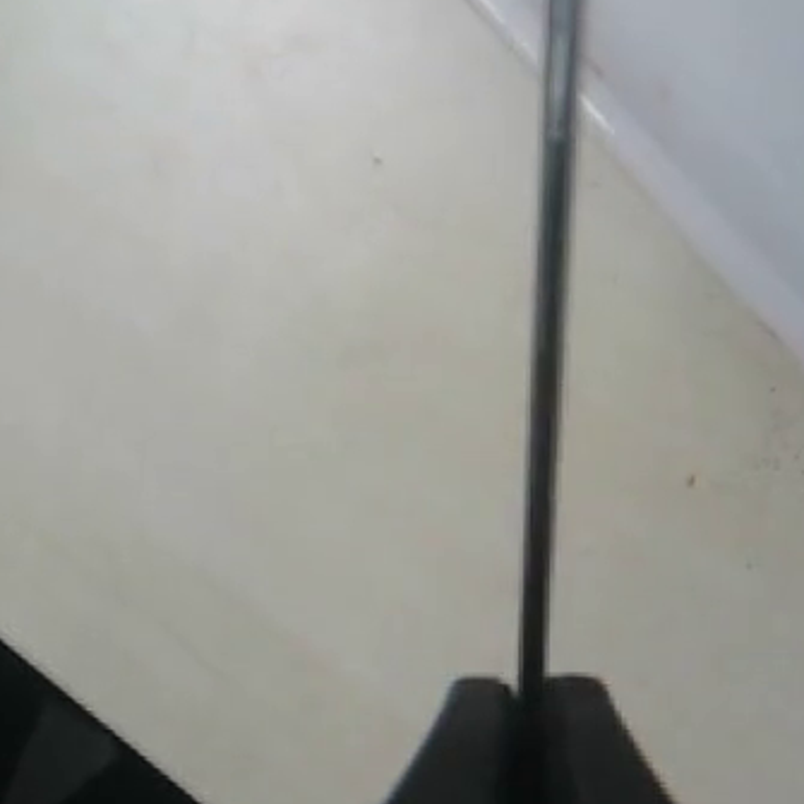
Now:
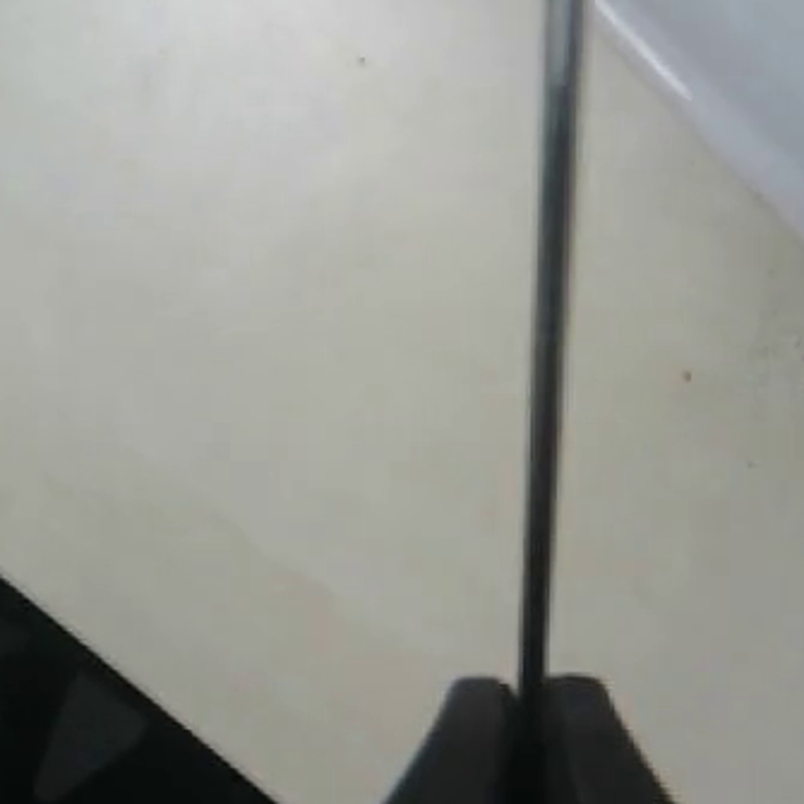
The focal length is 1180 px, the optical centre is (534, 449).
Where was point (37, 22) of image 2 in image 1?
[45, 99]
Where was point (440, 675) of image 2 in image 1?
hidden
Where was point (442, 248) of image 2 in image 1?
[452, 346]
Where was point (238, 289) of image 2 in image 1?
[247, 374]
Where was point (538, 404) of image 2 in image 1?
[545, 503]
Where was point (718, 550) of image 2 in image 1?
[719, 653]
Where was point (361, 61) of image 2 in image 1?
[374, 160]
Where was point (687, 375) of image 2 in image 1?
[691, 483]
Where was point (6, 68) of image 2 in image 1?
[12, 141]
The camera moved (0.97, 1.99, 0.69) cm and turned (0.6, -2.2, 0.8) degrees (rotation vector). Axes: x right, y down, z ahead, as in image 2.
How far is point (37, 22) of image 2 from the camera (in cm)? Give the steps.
In image 1: (45, 99)
Lens distortion: small
Without the rotation = (45, 99) rotated by (-0.6, 2.2, -0.8) degrees = (94, 124)
Disparity in y = 124 - 22 = 102 px
Pixels from centre = 124 - 449 = -325 px
Depth = (focal length × move down - pixels from centre × move ahead) / disparity = (1180 × 1.99 - (-325) × 0.69) / 102 = (2348.2 - (-224.25)) / 102 = 2572.45 / 102 = 25.2 cm
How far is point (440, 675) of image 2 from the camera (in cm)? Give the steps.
In image 1: hidden, so can't triangulate
Estimated depth ≈ 22.0 cm
